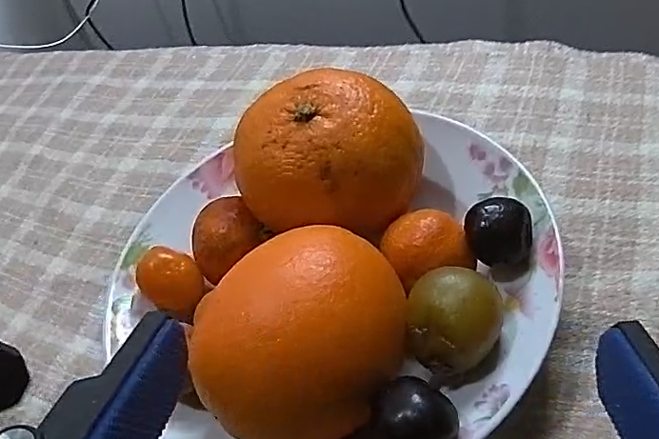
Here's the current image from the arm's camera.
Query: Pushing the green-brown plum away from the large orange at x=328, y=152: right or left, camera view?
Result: right
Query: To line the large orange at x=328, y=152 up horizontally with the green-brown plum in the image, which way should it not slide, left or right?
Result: left
